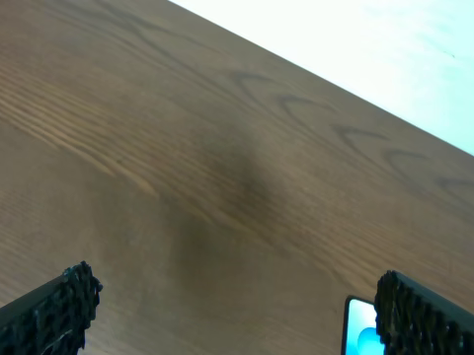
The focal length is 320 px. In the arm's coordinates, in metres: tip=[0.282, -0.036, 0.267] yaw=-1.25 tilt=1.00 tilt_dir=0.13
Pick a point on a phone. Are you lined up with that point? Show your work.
Phone: at (362, 340)
Where the gripper would land if lowered straight down: (155, 339)
Error right in the picture ≈ 0.243 m
Error up in the picture ≈ 0.004 m
Picture right, in the arm's axes = (cos(yaw), sin(yaw)) = (cos(-1.25), sin(-1.25)) = (0.315, -0.949)
Picture up, in the arm's axes = (-sin(yaw), cos(yaw)) = (0.949, 0.315)
Move = error right × picture right + error up × picture up = 0.243 × (0.315, -0.949) + 0.004 × (0.949, 0.315) = (0.080, -0.229) m
Target = tip + move = (0.282, -0.036) + (0.080, -0.229) = (0.362, -0.265) m
Length of the move = √(0.080² + (-0.229)²) = 0.243 m
Lined up (within 0.02 m)? 0.243 ≥ 0.02, so no
